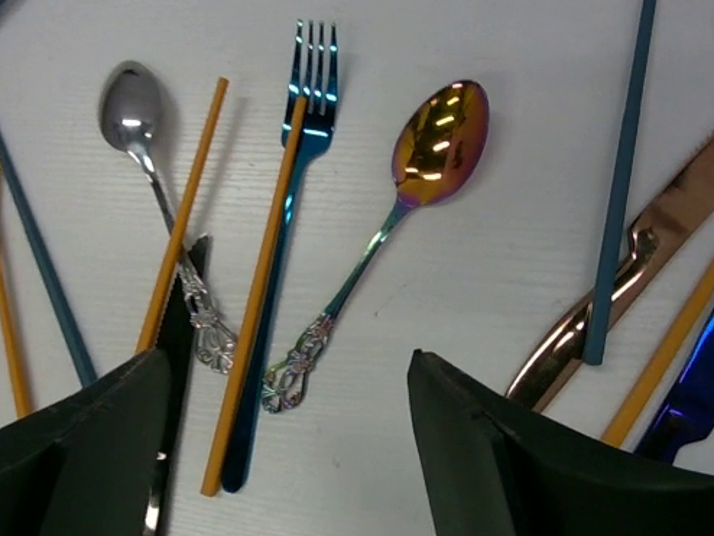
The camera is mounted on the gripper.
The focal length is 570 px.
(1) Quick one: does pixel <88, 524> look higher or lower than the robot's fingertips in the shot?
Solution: Lower
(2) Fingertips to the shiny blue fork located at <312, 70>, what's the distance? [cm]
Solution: 16.0 cm
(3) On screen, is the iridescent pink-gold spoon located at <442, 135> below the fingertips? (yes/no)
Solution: No
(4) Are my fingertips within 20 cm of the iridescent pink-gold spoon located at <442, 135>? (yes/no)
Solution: Yes
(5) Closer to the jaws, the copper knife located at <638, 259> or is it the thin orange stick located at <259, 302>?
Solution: The thin orange stick
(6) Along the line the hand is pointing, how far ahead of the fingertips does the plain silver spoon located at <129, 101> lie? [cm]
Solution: 16.0 cm
